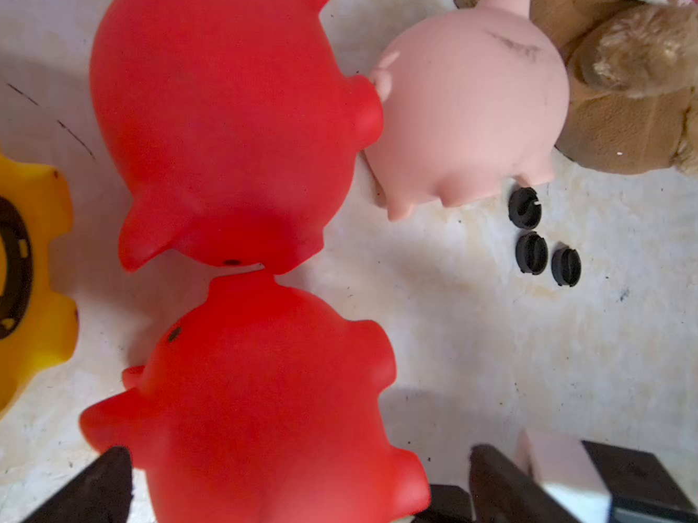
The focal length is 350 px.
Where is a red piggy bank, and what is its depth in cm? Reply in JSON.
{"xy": [245, 418], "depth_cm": 10.8}
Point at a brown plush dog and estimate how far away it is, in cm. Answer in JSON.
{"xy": [653, 115], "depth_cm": 25.6}
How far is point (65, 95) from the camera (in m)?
0.177
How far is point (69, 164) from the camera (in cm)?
17.6
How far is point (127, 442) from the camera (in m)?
0.111
